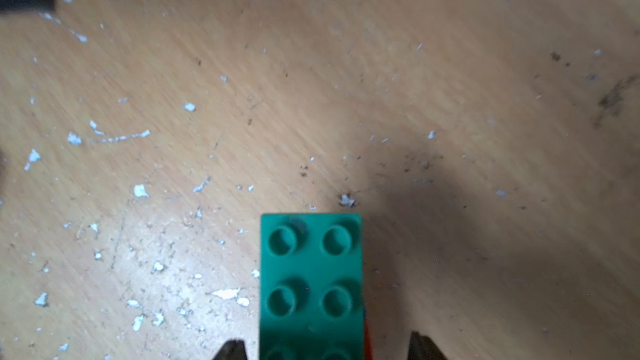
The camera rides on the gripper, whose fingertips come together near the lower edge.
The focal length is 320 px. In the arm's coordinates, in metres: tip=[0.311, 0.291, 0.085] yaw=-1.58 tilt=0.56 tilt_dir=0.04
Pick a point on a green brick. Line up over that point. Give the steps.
Green brick: pixel (311, 314)
Where the gripper would land: (320, 356)
Error right in the image ≈ -0.002 m
Error up in the image ≈ 0.016 m
Image right, in the arm's axes = (cos(yaw), sin(yaw)) = (cos(-1.58), sin(-1.58)) = (-0.009, -1.000)
Image up, in the arm's axes = (-sin(yaw), cos(yaw)) = (1.000, -0.009)
Move = error right × image right + error up × image up = -0.002 × (-0.009, -1.000) + 0.016 × (1.000, -0.009) = (0.016, 0.002) m
Goal = tip + move = (0.311, 0.291) + (0.016, 0.002) = (0.327, 0.293) m
Length of the move = √(0.016² + 0.002²) = 0.016 m
Lined up before moving (within 0.02 m)? 0.016 < 0.02, so yes
